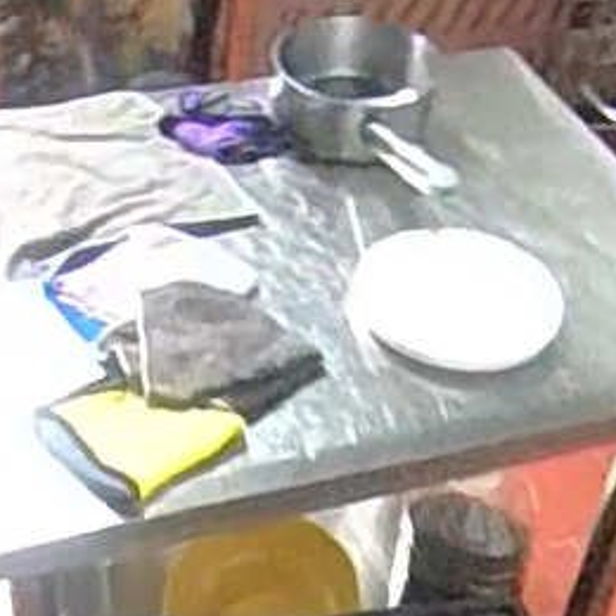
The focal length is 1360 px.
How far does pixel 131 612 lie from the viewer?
1498mm

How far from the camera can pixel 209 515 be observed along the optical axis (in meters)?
1.01

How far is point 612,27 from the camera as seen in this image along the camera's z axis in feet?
7.25

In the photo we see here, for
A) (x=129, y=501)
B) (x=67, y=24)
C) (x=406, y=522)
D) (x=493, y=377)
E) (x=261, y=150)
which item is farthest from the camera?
(x=67, y=24)

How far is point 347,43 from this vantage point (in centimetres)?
138.6

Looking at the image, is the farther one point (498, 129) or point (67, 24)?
point (67, 24)

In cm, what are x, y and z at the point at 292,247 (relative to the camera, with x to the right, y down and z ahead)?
(-1.4, -5.3, 119.2)

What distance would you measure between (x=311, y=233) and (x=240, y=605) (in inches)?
19.36

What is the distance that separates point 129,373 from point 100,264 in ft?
0.43

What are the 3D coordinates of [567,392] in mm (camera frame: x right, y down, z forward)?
(205, 66, 1104)

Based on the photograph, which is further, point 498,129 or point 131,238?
point 498,129

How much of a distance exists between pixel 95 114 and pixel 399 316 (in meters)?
0.37

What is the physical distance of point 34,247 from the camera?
1.15m

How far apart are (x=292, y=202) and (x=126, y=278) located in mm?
184

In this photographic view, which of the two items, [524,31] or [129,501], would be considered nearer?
[129,501]

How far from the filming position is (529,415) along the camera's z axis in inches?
42.66

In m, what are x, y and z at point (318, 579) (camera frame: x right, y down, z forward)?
(0.010, 0.295, 1.512)

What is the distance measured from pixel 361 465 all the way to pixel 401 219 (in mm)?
308

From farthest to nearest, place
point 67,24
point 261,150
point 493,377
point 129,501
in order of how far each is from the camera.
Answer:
point 67,24 → point 261,150 → point 493,377 → point 129,501

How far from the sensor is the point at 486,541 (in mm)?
1385

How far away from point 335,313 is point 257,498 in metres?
0.18

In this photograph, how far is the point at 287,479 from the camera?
1.02 metres

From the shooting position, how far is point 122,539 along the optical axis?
0.99 metres
